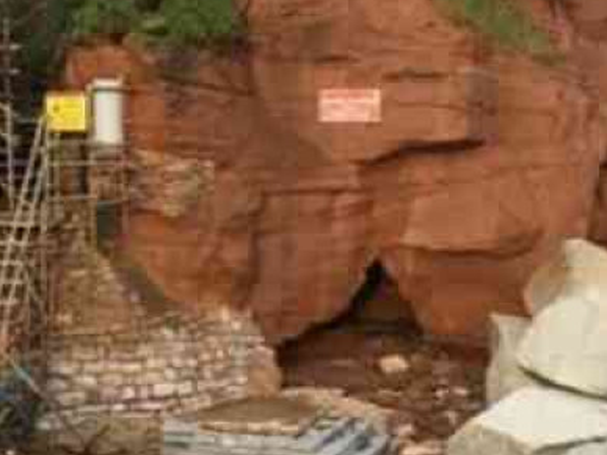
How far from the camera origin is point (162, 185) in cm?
1442

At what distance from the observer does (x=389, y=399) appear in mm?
14932

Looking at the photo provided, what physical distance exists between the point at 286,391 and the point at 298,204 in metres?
2.12

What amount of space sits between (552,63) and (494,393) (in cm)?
416

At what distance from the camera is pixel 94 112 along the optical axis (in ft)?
46.8

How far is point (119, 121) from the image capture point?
47.1ft

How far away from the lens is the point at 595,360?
13.5 meters

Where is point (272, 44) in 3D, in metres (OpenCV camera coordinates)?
(-0.34, -2.04, 14.82)

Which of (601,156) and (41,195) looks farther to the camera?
(601,156)

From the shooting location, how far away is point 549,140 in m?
15.4

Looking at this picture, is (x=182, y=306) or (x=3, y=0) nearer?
(x=182, y=306)

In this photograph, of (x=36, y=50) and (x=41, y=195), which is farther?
(x=36, y=50)

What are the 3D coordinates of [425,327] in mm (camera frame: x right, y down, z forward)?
(1457, 1186, 15581)

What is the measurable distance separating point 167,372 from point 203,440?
1.07 meters

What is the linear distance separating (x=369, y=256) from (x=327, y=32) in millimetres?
2633

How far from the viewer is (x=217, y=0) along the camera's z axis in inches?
570

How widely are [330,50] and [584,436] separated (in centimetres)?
520

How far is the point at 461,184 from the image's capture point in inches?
595

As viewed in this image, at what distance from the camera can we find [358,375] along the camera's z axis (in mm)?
15481

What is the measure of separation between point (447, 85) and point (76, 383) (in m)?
5.19

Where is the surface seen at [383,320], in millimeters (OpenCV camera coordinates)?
(996, 1161, 16305)
